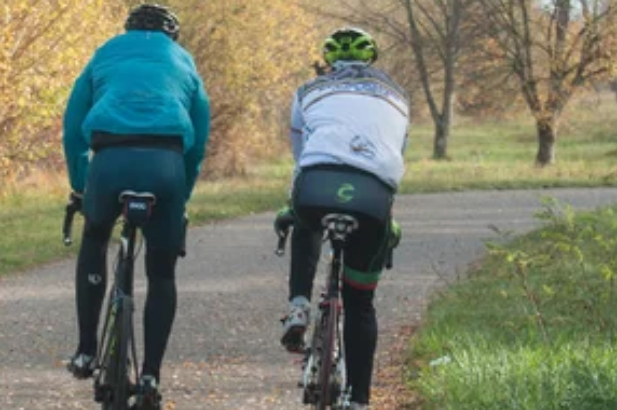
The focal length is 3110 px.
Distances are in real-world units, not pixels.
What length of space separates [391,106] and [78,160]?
5.32ft

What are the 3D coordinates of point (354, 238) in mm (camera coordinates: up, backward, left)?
(-154, -14268, -213)

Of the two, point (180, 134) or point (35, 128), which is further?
point (35, 128)

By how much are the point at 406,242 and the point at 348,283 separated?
25.2 metres

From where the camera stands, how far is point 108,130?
1417cm

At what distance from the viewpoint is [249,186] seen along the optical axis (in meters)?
62.7

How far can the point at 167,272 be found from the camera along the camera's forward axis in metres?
14.8

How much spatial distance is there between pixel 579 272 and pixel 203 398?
10328mm

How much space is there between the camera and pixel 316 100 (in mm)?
14505

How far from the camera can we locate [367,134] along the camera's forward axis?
14.1 m

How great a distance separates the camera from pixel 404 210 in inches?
2064

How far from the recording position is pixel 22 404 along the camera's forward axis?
1773cm

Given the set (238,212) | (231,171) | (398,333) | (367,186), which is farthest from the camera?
(231,171)

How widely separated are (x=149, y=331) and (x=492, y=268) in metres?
17.5

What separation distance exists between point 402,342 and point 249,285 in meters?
6.45

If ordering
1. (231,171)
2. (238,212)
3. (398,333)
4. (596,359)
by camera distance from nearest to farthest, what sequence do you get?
(596,359), (398,333), (238,212), (231,171)

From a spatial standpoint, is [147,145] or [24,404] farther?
[24,404]

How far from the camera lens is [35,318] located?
2480cm

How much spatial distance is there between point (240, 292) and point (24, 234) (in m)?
10.3

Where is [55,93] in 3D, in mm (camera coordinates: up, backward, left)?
(1792, -50065, 4088)

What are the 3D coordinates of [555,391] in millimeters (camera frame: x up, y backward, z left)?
(-941, -15673, -1246)

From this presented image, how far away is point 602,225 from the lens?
39.4 metres

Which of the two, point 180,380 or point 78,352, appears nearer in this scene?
point 78,352
